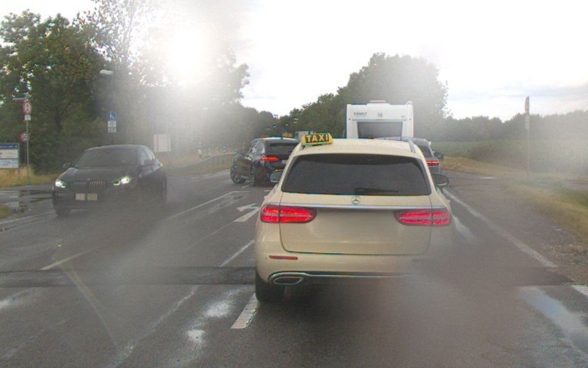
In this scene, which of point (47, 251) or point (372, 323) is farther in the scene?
point (47, 251)

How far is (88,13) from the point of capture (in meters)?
61.0

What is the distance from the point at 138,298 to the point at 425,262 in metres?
3.13

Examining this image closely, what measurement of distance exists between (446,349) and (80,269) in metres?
5.61

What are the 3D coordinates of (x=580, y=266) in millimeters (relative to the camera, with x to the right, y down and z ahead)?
(3417, 941, 11047)

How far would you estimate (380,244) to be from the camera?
7.70 meters

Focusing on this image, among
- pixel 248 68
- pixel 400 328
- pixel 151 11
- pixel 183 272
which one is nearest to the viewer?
pixel 400 328

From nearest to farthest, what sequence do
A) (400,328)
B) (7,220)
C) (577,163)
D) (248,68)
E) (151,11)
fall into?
1. (400,328)
2. (7,220)
3. (577,163)
4. (151,11)
5. (248,68)

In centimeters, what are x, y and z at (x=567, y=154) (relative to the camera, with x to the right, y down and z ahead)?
(1378, -139, 4646)

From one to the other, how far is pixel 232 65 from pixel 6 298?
216 ft

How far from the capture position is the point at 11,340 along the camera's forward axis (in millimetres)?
7409

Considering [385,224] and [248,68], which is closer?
[385,224]

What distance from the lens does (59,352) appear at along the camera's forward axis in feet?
22.9

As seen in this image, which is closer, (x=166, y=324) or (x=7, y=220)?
(x=166, y=324)

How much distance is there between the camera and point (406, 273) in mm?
7629

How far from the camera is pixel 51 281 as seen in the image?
10465 millimetres

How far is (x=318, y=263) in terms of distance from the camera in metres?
7.69

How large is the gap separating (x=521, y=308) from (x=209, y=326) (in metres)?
2.87

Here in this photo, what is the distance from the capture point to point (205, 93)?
76831 mm

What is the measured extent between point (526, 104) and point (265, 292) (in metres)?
25.8

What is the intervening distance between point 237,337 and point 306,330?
1.86ft

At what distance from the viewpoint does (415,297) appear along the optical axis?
7913 mm

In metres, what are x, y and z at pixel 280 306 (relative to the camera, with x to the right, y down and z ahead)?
(-0.11, 1.01, 8.29)
